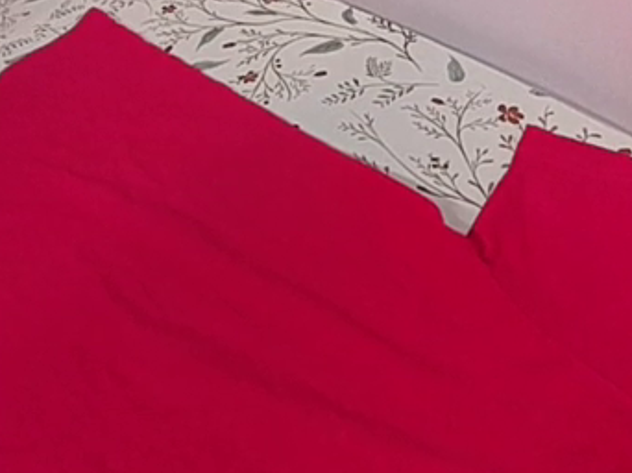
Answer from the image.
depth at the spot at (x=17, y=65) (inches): 20.0
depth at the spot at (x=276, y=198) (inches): 14.7
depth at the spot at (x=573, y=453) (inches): 10.1
